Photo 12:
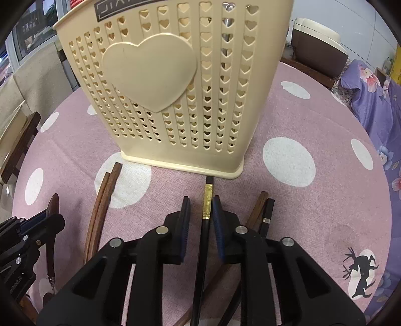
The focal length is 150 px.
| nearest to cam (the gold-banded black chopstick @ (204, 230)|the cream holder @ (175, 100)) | The cream holder. |
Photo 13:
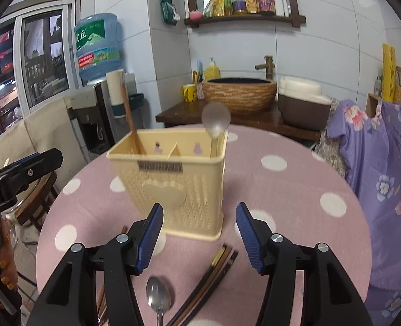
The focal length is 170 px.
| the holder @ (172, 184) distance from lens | 7.1 inches. |
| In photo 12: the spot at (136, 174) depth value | 5.8 inches. |
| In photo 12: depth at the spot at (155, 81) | 2.8 inches. |
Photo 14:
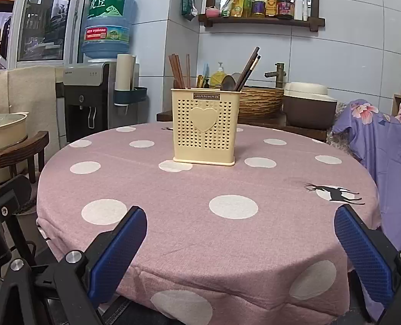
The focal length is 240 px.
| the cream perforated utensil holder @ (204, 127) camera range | 18.6 inches. |
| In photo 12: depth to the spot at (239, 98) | 2.9 inches. |
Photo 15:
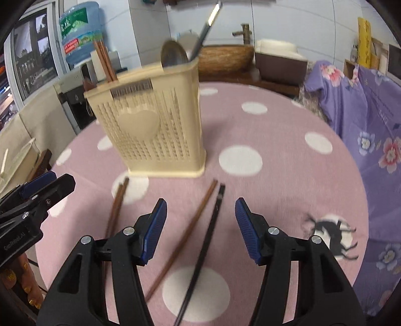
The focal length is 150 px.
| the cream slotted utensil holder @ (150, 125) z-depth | 6.7 inches. |
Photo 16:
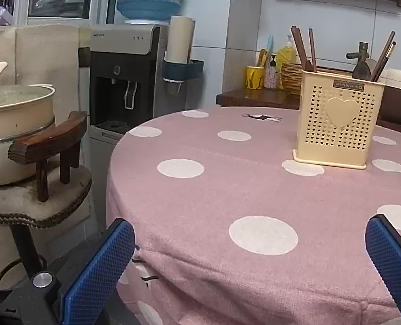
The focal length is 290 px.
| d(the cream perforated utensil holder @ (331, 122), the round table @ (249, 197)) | 8.0 inches. |
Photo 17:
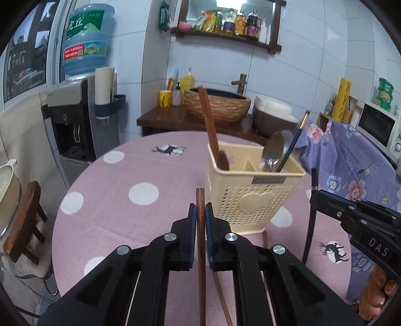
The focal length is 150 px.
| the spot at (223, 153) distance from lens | 6.7 inches. |
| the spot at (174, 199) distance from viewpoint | 12.8 inches. |
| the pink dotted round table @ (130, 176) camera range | 14.4 inches. |
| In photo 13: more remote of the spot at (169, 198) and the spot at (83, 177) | The spot at (83, 177). |
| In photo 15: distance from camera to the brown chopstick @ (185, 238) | 6.5 inches. |
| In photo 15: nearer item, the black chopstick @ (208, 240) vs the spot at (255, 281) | The spot at (255, 281). |
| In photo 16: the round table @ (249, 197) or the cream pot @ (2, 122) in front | The round table. |
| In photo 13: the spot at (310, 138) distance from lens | 21.7 inches. |
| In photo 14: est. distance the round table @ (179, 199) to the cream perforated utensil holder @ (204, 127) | 7.0 inches. |
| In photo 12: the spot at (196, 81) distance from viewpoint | 2.7 inches. |
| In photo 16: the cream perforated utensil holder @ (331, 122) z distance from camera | 17.1 inches. |
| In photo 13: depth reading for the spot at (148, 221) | 3.5 inches. |
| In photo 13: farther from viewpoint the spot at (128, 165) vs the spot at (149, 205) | The spot at (149, 205). |
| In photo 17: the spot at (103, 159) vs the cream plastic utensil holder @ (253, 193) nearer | The cream plastic utensil holder @ (253, 193). |
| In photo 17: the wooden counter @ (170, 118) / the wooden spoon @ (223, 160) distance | 26.3 inches. |
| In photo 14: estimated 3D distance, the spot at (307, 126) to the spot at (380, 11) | 38.5 inches. |
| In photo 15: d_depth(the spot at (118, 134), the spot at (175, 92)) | 1.8 inches. |
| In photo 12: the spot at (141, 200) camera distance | 5.2 inches. |
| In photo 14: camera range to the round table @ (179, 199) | 14.0 inches. |
